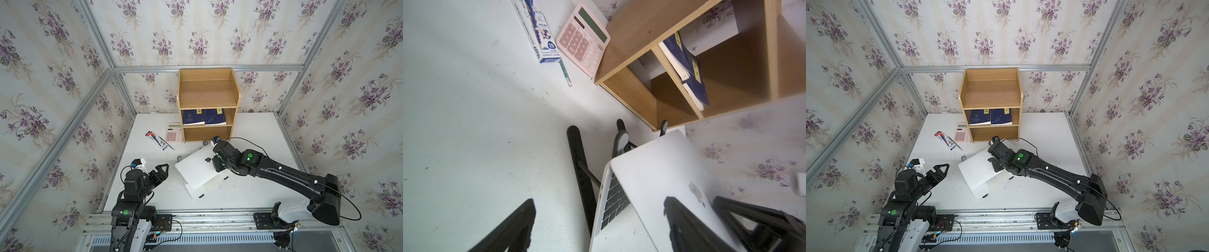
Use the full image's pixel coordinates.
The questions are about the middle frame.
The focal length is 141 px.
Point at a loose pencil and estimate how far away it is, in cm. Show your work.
Position in the image: (565, 73)
Edge pixels: (560, 60), (570, 86)
Apparent size = √((570 - 560)² + (86 - 60)²) = 28 px
True size ≈ 6.1 cm
Depth = focal length × true size / apparent size = 141 × 6.1 / 28 = 30.7 cm
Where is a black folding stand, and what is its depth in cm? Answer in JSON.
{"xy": [577, 157], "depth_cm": 28.8}
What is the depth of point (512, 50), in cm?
25.6
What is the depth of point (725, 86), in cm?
42.9
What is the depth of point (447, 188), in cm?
16.6
